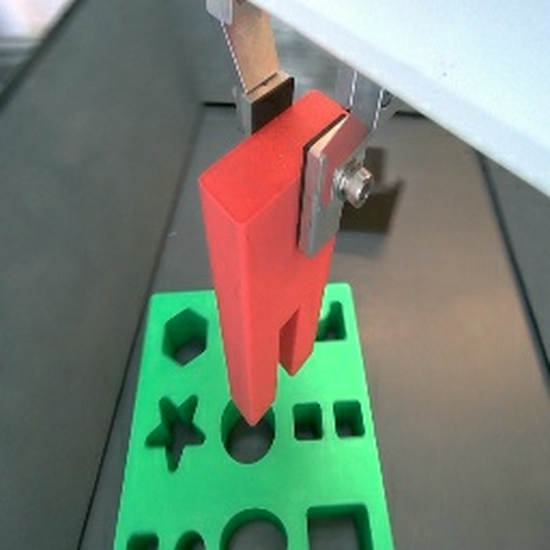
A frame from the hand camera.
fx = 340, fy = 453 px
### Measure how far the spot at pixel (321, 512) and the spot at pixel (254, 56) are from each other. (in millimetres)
About 291 mm.

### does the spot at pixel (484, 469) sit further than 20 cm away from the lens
Yes.

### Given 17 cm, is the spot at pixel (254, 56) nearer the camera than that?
Yes.

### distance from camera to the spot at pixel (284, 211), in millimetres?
About 130 mm.

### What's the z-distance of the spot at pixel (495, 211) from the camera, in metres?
About 0.508 m.

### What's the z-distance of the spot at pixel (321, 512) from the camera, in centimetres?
About 30.6 cm.

